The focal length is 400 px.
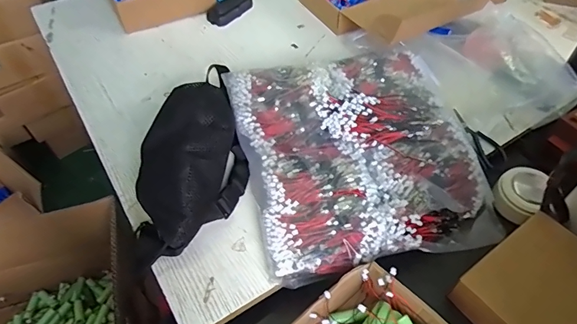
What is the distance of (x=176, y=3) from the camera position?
2.707 feet

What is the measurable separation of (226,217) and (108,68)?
409 millimetres

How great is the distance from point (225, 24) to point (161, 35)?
0.427 ft

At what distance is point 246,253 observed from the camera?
20.12 inches

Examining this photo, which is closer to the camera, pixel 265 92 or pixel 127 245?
pixel 127 245

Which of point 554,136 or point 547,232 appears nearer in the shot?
point 547,232

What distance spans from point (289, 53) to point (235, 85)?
182 mm

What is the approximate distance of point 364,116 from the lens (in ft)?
1.831

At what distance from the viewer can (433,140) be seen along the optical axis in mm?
561

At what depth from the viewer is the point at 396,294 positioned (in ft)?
1.469

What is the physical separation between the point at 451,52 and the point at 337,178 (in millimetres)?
388

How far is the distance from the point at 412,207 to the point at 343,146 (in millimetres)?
122

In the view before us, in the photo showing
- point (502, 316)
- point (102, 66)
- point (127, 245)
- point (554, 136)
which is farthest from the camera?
point (102, 66)

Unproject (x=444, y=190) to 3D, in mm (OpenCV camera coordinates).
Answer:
(211, 39, 541)

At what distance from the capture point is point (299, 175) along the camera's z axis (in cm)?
52.3

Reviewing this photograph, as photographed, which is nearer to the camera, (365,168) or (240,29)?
(365,168)

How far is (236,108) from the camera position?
61.6 centimetres

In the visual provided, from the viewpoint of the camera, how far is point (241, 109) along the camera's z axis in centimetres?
60.7

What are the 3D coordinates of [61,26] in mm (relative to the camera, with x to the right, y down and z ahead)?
(-491, -292, 866)

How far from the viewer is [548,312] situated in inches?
17.22

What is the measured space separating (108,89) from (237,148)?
11.19 inches

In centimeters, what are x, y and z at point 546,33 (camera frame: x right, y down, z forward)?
(53.4, -26.7, 83.0)

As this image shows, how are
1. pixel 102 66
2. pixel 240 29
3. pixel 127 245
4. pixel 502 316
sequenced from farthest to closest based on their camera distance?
pixel 240 29, pixel 102 66, pixel 127 245, pixel 502 316
